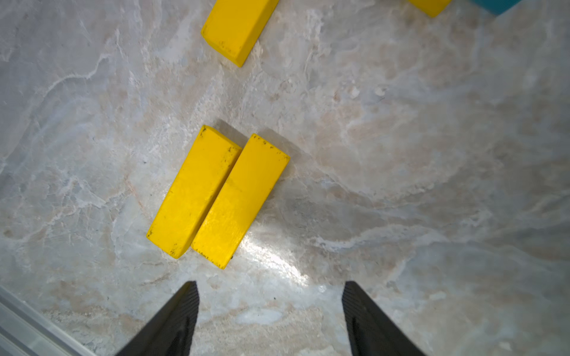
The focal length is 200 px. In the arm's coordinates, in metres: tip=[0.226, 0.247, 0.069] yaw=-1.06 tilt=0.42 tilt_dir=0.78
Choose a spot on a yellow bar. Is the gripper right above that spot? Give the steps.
Yellow bar: at (236, 21)
Going straight down, the gripper lands at: (283, 246)
Gap right in the picture ≈ -0.030 m
Gap up in the picture ≈ 0.143 m
Picture right, in the arm's axes = (cos(yaw), sin(yaw)) = (cos(-1.06), sin(-1.06)) = (0.489, -0.872)
Picture up, in the arm's axes = (-sin(yaw), cos(yaw)) = (0.872, 0.489)
Move = gap right × picture right + gap up × picture up = -0.030 × (0.489, -0.872) + 0.143 × (0.872, 0.489) = (0.110, 0.096) m
Goal = tip + move = (0.226, 0.247) + (0.110, 0.096) = (0.336, 0.343) m
Length of the move = √(0.110² + 0.096²) = 0.146 m
Lined up (within 0.02 m)? 0.146 ≥ 0.02, so no
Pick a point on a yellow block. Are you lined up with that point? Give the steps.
Yellow block: at (212, 155)
Going straight down, the gripper lands at: (283, 246)
Gap right in the picture ≈ -0.048 m
Gap up in the picture ≈ 0.064 m
Picture right, in the arm's axes = (cos(yaw), sin(yaw)) = (cos(-1.06), sin(-1.06)) = (0.489, -0.872)
Picture up, in the arm's axes = (-sin(yaw), cos(yaw)) = (0.872, 0.489)
Move = gap right × picture right + gap up × picture up = -0.048 × (0.489, -0.872) + 0.064 × (0.872, 0.489) = (0.032, 0.073) m
Goal = tip + move = (0.226, 0.247) + (0.032, 0.073) = (0.258, 0.320) m
Length of the move = √(0.032² + 0.073²) = 0.080 m
Lined up (within 0.02 m)? 0.080 ≥ 0.02, so no
